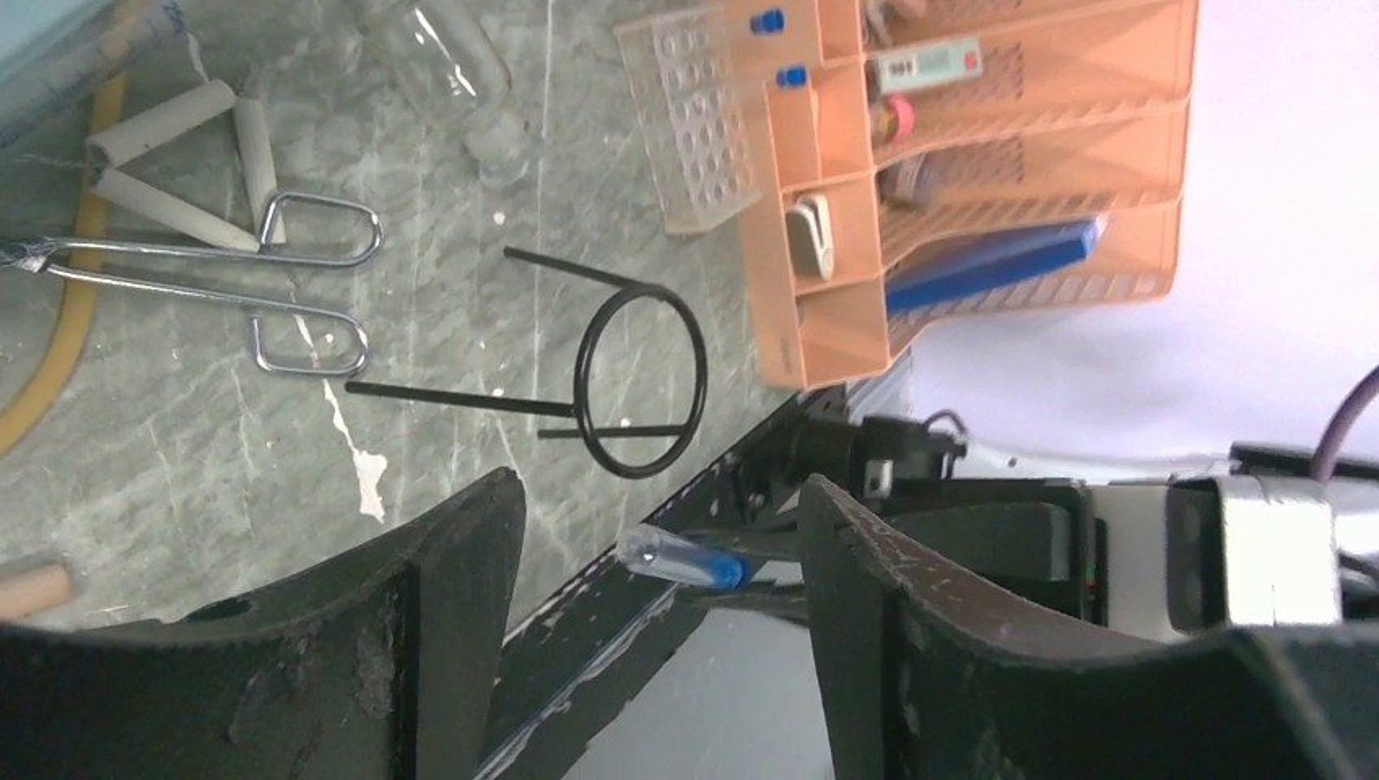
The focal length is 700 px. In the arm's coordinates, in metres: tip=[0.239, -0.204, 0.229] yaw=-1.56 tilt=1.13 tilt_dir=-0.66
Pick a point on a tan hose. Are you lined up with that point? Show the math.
Tan hose: at (36, 398)
Spot straight below the gripper: (238, 400)
Gap right in the image ≈ -0.063 m
Gap up in the image ≈ 0.006 m
Image right, in the arm's axes = (cos(yaw), sin(yaw)) = (cos(-1.56), sin(-1.56)) = (0.011, -1.000)
Image up, in the arm's axes = (-sin(yaw), cos(yaw)) = (1.000, 0.011)
Move = gap right · image right + gap up · image up = -0.063 · (0.011, -1.000) + 0.006 · (1.000, 0.011) = (0.005, 0.063) m
Target = tip + move = (0.239, -0.204) + (0.005, 0.063) = (0.244, -0.141) m
Length of the move = √(0.005² + 0.063²) = 0.063 m
Lined up (within 0.02 m)? 0.063 ≥ 0.02, so no
